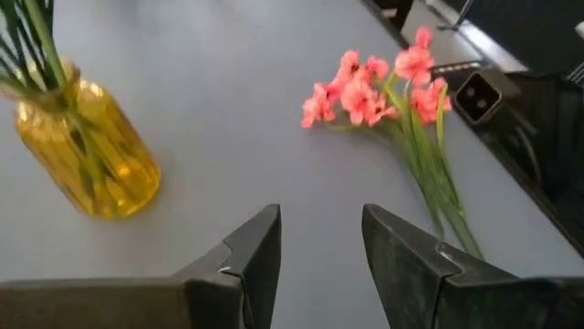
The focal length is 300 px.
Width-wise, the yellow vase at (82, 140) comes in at 0.06 meters.
